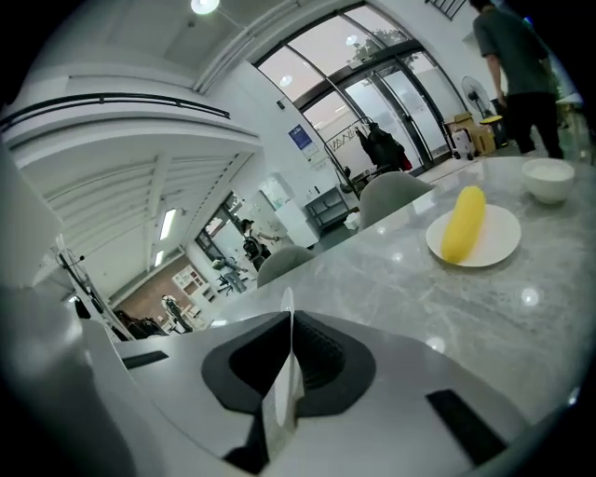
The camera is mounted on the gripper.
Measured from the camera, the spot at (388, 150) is 50.8 in away.
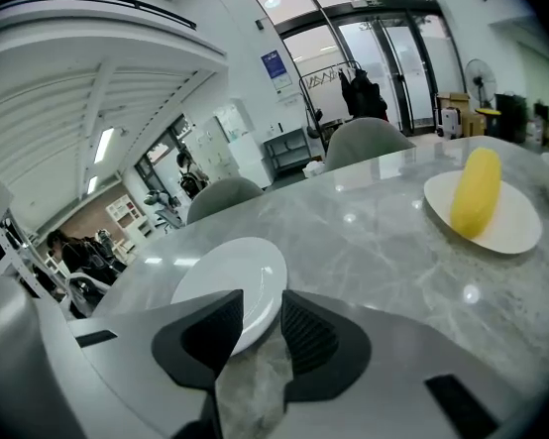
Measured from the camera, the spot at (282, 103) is 89.2 in away.
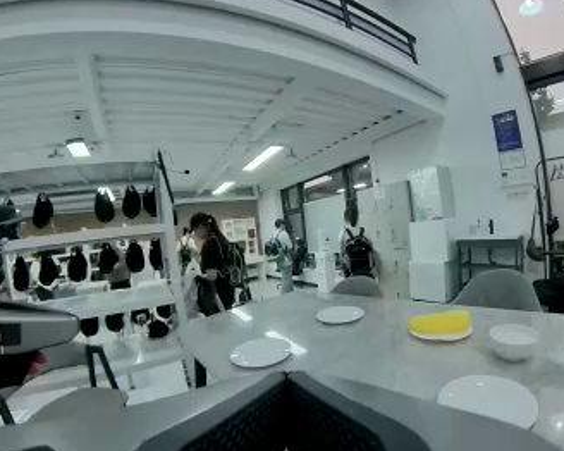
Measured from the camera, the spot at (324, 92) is 115.4 in away.
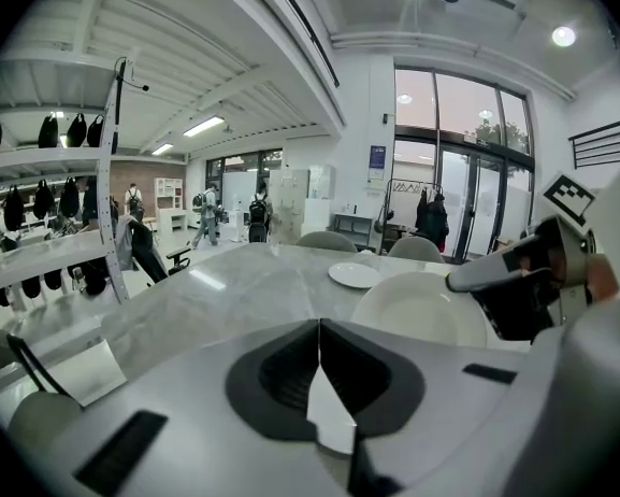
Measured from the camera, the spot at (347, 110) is 108.4 in away.
